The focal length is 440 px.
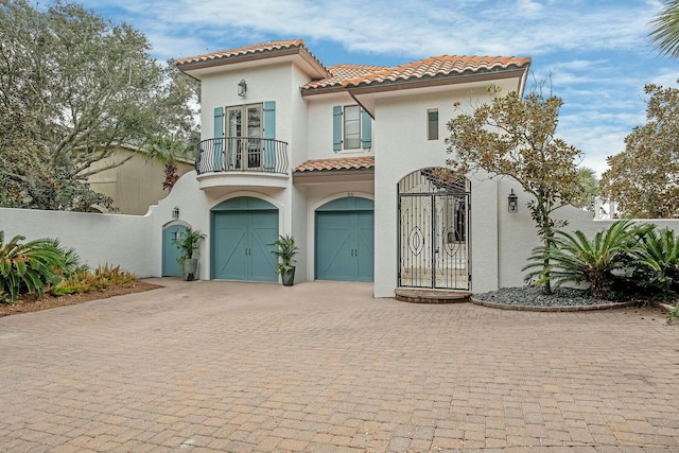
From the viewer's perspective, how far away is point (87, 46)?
600 inches

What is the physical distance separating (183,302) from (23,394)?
6.11 metres

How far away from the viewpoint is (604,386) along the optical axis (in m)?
4.27

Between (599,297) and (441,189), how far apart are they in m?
4.76

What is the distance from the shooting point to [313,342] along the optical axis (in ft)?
21.4

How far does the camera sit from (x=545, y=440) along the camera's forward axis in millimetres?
3248

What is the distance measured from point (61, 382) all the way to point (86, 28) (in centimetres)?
1474

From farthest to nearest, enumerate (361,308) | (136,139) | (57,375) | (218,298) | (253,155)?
(136,139)
(253,155)
(218,298)
(361,308)
(57,375)

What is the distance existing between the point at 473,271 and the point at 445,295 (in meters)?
0.98

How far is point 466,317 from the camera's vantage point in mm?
8117

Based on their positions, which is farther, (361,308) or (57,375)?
(361,308)

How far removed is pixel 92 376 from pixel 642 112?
14.3 meters

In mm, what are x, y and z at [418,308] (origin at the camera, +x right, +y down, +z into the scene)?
(1700, 1757, 9375)

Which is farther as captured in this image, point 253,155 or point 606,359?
point 253,155

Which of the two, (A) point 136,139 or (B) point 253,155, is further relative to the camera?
(A) point 136,139

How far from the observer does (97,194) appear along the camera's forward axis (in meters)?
13.9

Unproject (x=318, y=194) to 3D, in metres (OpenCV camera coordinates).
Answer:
(-0.70, -1.08, 14.81)

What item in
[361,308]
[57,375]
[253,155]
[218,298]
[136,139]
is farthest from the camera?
[136,139]

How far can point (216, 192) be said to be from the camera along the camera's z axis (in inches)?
589

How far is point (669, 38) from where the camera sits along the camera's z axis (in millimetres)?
5840

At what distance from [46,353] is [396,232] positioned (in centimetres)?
755

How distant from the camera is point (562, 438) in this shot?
3264 mm

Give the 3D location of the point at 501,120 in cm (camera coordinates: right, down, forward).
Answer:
(338, -222, 910)
